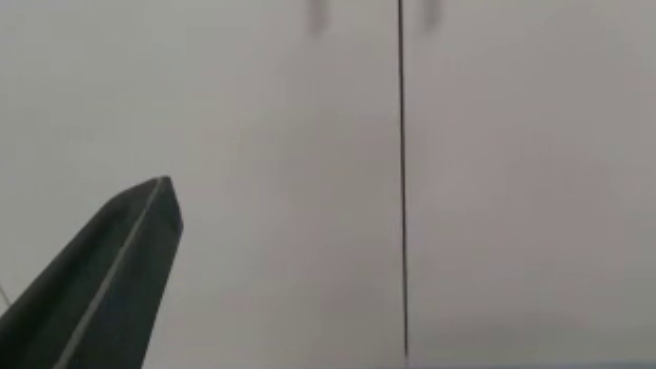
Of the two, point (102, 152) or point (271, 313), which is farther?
point (271, 313)

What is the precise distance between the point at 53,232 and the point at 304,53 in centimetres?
29.4

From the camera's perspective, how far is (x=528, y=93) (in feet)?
1.69

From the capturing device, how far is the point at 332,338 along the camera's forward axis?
0.70m

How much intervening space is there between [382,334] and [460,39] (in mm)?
334

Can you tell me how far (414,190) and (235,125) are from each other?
0.515ft

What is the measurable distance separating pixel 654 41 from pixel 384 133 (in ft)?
0.69

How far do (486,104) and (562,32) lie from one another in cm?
7.6

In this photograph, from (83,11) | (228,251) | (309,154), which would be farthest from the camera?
(228,251)

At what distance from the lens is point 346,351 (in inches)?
28.28

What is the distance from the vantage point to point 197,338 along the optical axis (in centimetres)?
71.3

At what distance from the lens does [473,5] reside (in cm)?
47.5

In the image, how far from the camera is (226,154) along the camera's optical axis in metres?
0.56

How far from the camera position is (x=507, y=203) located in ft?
1.91

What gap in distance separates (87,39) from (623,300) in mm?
533

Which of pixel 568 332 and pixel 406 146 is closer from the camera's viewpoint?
pixel 406 146

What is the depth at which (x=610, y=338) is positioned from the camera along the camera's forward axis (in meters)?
0.69

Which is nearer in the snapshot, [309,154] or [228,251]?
[309,154]

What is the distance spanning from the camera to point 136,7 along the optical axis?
49.2 cm

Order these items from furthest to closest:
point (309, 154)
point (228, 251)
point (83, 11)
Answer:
point (228, 251) → point (309, 154) → point (83, 11)

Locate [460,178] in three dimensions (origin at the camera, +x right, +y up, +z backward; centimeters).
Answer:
(11.1, 0.5, -56.7)

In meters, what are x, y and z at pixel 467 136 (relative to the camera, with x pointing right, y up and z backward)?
(0.111, 0.038, -0.542)

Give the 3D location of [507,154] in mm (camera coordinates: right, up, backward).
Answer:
(146, 24, -552)
